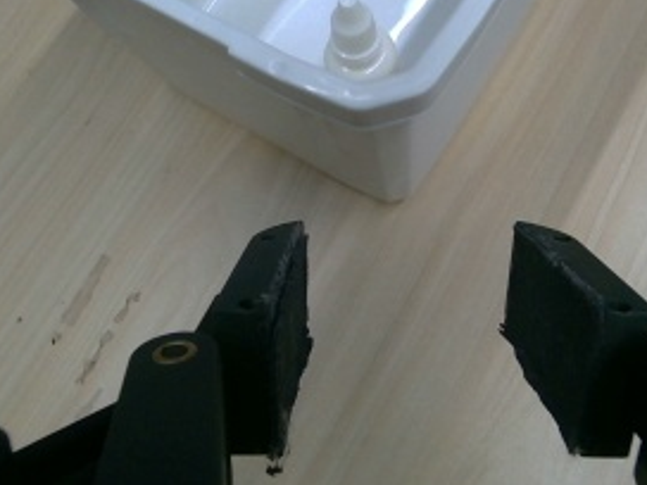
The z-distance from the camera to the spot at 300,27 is 282mm.
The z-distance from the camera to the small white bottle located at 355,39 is 195mm.
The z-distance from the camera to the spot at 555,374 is 82mm.
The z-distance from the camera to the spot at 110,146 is 288mm.
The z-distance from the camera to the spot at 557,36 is 255mm.
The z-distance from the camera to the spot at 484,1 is 127mm.
